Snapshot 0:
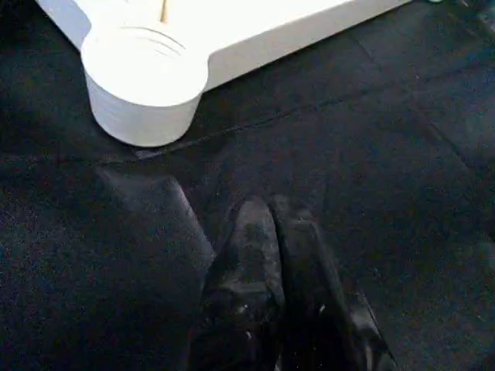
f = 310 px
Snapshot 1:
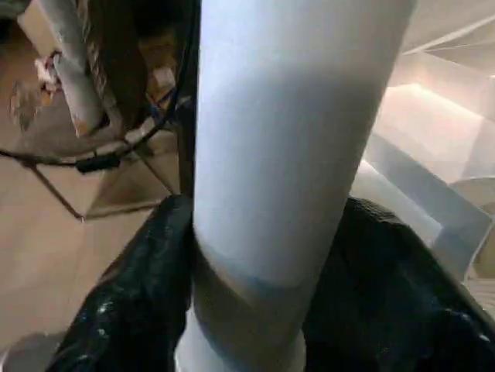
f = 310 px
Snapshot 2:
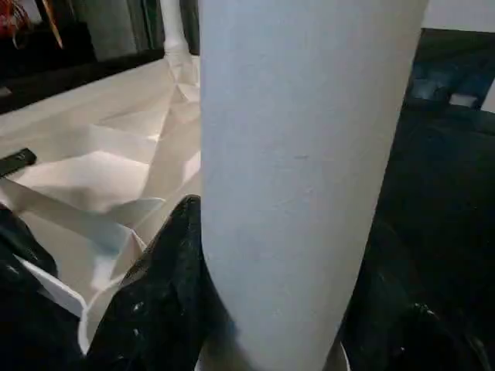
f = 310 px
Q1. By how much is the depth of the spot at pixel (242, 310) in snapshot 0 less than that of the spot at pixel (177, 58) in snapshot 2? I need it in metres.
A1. 0.499 m

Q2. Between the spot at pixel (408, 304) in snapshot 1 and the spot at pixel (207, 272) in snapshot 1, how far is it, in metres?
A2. 0.041 m

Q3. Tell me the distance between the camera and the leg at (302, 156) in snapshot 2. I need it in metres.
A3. 0.050 m

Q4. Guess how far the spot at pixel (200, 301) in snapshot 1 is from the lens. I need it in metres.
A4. 0.074 m

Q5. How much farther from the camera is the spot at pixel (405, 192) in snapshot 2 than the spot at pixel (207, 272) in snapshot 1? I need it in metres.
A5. 0.227 m

